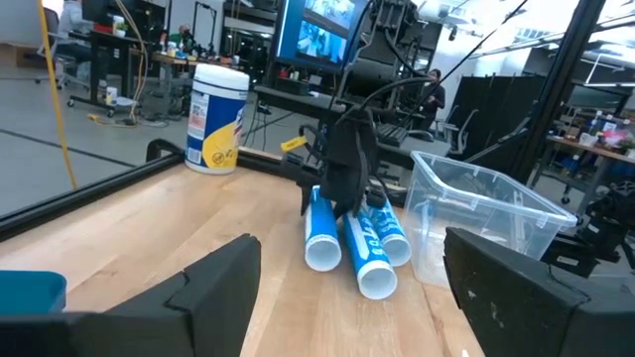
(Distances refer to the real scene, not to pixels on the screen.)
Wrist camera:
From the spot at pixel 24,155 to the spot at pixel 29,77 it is 3.17 m.
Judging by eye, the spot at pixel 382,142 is 1.12 m from the camera.
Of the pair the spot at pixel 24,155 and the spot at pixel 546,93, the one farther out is the spot at pixel 24,155.
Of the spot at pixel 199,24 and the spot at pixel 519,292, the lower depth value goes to the spot at pixel 519,292.
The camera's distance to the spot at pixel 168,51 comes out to 4.28 m.
